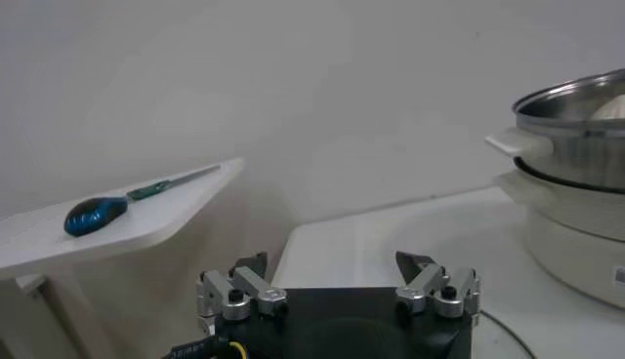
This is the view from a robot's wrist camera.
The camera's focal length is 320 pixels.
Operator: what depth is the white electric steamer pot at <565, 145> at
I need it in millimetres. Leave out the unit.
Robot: 332
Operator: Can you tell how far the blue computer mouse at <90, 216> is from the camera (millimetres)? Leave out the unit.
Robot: 431
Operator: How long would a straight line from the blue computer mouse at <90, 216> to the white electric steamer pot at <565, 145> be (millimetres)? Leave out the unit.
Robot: 582
